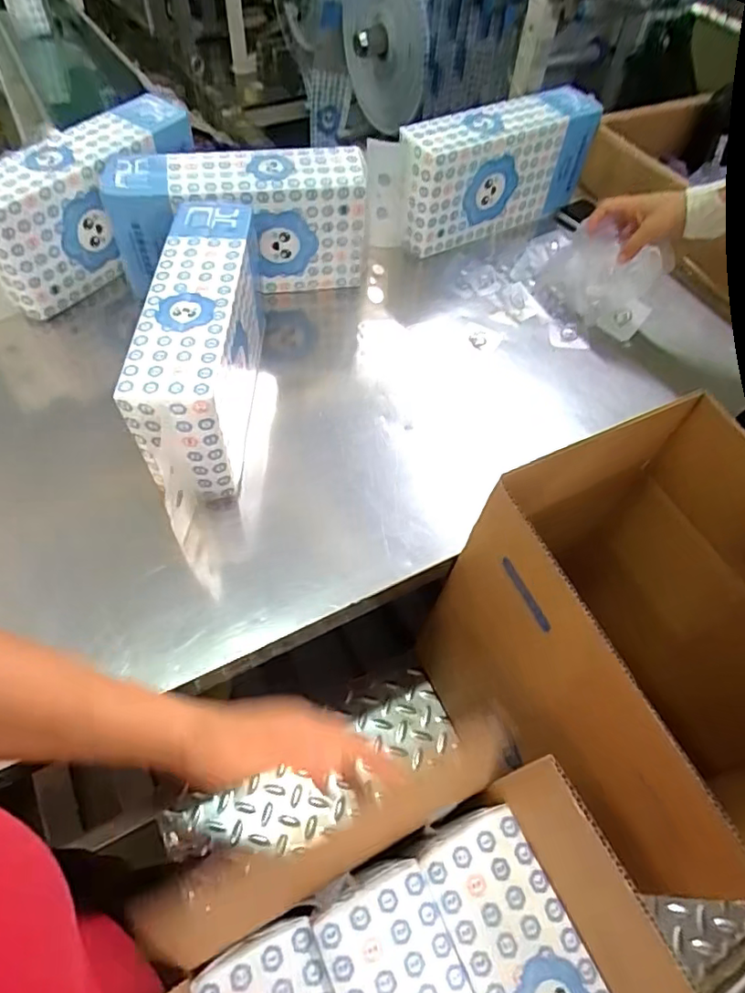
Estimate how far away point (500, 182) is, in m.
0.876
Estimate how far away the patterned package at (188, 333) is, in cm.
65.6
